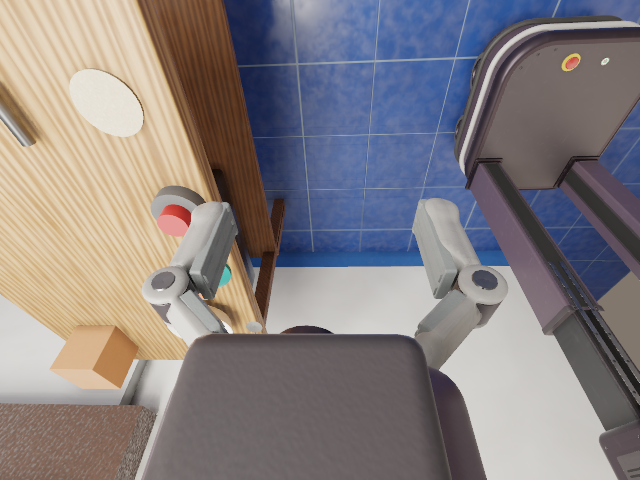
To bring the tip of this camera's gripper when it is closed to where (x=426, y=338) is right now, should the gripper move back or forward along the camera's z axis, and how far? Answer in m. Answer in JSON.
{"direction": "back", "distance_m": 0.042}

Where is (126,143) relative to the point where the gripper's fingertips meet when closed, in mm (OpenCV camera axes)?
(-323, -150, 390)

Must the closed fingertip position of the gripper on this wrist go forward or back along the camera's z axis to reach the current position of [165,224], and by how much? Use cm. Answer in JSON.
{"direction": "forward", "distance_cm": 44.3}

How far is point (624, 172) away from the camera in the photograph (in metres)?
1.494

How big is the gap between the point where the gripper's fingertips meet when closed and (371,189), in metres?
1.532

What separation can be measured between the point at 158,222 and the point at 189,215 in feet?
0.178

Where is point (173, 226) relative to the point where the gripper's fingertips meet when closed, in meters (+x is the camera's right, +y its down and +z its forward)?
(-0.272, -0.015, 0.446)

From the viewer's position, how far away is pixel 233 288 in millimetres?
806

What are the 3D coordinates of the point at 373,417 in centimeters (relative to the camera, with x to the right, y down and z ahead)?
(0.6, 1.9, 3.3)

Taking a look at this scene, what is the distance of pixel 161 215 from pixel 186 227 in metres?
0.046

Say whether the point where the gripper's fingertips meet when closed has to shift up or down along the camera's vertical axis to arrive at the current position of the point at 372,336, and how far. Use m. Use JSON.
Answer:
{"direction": "down", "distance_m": 0.023}

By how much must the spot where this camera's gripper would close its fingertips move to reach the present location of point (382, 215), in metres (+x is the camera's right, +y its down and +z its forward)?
(0.352, -0.129, 1.615)

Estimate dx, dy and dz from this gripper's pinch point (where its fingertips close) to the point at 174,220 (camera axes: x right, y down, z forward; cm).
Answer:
(-26.5, -2.5, 43.5)

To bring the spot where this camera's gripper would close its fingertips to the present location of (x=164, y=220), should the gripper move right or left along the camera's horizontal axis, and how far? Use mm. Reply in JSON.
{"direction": "left", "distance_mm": 283}

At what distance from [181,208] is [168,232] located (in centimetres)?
5.5

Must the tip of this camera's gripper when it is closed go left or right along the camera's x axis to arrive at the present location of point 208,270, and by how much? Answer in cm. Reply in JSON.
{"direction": "left", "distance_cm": 3.7}

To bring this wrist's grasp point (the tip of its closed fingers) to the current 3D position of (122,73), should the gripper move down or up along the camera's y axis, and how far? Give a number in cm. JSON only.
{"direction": "up", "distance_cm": 22.4}

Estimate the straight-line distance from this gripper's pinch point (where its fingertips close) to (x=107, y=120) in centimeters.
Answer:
51.7

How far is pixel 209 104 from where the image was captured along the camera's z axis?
3.019 ft

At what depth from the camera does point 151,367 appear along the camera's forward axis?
1.499 m
